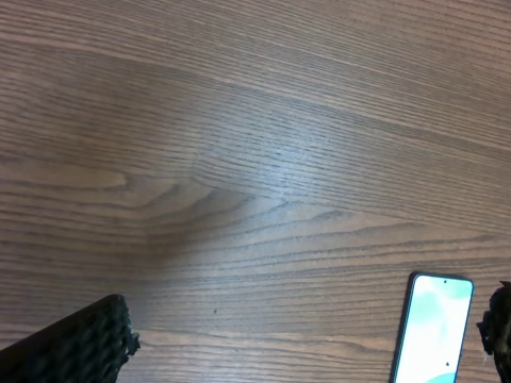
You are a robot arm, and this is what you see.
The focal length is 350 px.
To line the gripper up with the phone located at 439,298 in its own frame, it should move 14.4 cm right and 18.1 cm down.
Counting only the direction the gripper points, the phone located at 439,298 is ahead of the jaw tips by 19.9 cm.
